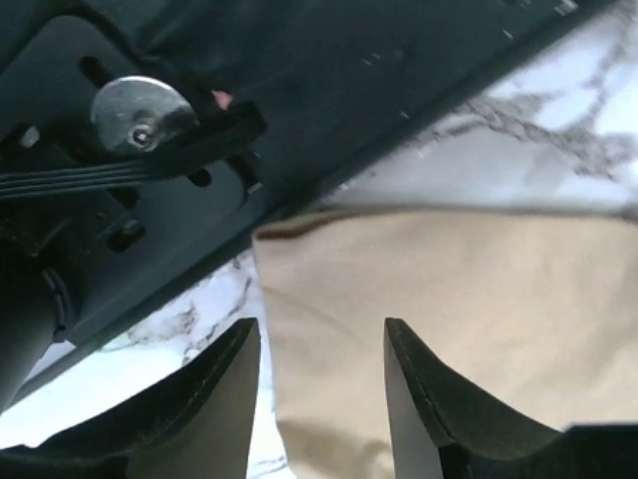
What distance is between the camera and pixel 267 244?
0.605 feet

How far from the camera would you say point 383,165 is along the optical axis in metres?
0.166

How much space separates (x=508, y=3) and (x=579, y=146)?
0.046m

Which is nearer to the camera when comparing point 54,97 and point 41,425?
point 54,97

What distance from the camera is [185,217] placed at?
17.8 centimetres

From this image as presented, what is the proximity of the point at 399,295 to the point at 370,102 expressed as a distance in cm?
6.8

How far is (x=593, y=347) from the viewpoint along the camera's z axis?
0.196 m

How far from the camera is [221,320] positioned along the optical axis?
20.7 centimetres

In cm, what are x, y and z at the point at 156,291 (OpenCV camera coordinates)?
(-5.9, 1.9, 20.5)

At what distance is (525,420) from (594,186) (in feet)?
0.348

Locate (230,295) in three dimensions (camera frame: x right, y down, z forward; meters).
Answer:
(-0.031, 0.020, 0.200)

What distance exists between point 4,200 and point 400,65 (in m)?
0.129

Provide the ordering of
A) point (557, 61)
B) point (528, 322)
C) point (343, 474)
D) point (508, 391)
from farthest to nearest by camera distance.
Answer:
1. point (343, 474)
2. point (508, 391)
3. point (528, 322)
4. point (557, 61)

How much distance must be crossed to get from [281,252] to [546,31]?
10.1 cm

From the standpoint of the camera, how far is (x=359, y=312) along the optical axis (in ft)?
0.641

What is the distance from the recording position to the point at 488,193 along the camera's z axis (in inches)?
6.58

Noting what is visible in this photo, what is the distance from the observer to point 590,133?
0.154 m

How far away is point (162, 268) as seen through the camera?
195 mm

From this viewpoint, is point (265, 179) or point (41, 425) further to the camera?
point (41, 425)

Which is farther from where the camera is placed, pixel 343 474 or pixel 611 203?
pixel 343 474

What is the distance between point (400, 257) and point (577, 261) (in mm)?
57

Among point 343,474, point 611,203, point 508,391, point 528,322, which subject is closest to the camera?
point 611,203

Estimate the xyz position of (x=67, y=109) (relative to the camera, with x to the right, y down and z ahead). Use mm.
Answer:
(-71, -37, 161)
